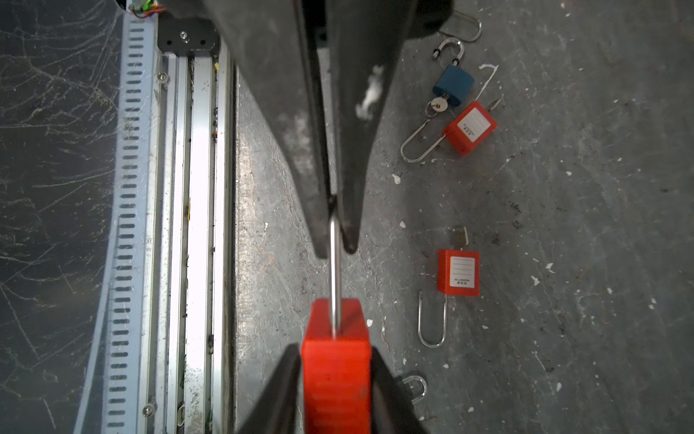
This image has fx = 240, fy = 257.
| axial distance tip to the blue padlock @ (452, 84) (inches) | 10.5 |
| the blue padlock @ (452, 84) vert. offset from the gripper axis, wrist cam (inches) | up by 3.5 |
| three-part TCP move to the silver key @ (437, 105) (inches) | right by 5.3, up by 2.7, forward by 10.4 |
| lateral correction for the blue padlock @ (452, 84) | right |
